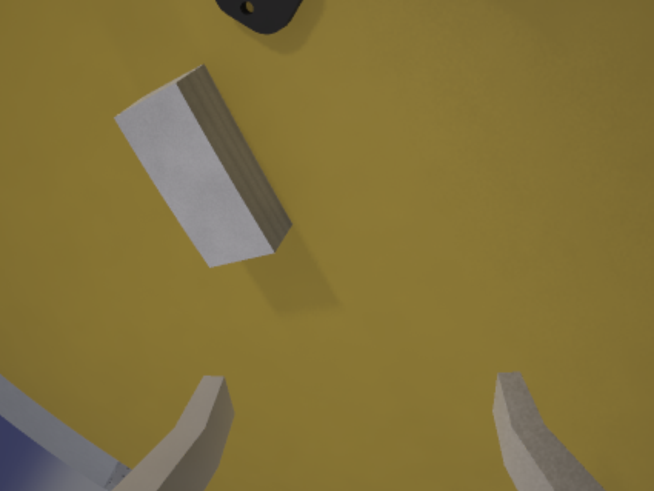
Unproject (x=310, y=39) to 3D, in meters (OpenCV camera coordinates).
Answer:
(-0.006, -0.056, 0.136)

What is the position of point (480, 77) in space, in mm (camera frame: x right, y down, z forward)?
(39, -44, 127)

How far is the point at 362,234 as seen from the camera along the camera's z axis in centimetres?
17.2

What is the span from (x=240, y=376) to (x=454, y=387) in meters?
0.106

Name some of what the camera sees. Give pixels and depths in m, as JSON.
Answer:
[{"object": "block", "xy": [205, 170], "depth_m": 0.155}]

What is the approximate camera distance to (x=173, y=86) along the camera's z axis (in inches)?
5.51

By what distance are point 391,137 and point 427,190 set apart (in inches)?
0.77

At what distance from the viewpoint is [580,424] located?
7.73 inches

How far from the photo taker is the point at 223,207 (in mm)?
162

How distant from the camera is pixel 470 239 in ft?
0.521

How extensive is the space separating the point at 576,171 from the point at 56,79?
0.181 meters

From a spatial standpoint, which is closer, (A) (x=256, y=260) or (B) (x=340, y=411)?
(A) (x=256, y=260)

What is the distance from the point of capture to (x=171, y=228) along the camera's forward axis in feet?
0.655

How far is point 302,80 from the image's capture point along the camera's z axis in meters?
0.144

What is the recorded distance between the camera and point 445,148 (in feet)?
0.469

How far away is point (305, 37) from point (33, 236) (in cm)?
18.3
